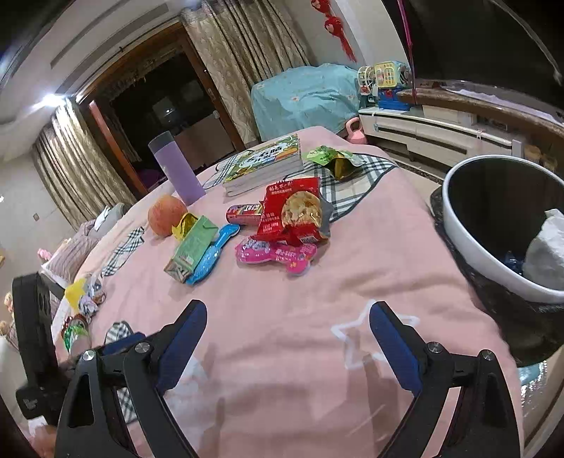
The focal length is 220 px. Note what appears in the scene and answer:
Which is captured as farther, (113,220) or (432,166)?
(113,220)

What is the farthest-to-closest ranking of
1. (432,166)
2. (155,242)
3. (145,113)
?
(145,113) → (432,166) → (155,242)

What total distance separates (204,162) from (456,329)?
13.043 feet

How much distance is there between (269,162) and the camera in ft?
1.25

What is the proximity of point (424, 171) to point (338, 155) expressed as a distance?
1.07m

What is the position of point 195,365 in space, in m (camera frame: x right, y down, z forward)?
(-0.079, 0.108, 0.156)

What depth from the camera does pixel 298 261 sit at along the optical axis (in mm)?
195

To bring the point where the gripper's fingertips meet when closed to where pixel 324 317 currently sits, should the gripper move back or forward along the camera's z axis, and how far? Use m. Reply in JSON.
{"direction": "forward", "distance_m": 0.021}

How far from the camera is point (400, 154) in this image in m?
1.23

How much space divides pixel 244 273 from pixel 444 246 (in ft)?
0.63

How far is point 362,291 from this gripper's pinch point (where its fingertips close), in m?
0.06

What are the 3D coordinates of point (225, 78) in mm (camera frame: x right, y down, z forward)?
(-638, -1707, 1727)

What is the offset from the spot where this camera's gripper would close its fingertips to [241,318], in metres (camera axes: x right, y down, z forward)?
(-0.041, 0.030, 0.051)

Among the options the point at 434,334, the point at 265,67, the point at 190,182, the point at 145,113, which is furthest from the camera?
the point at 145,113

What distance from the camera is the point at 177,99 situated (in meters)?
2.63

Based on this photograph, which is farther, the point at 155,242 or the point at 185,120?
the point at 185,120

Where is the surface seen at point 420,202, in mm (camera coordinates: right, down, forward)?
(140, -42, 194)

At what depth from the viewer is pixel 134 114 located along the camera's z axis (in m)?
2.44

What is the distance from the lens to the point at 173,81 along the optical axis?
7.831 feet

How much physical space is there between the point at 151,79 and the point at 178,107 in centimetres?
73.3

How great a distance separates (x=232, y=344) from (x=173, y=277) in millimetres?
148

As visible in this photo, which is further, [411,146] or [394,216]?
[411,146]

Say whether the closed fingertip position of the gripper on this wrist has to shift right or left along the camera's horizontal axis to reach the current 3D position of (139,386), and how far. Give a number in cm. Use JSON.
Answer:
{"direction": "left", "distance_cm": 4.9}

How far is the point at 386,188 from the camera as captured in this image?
0.756 feet

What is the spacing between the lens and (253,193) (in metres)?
0.38

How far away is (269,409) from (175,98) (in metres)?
3.92

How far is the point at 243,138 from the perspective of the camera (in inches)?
85.83
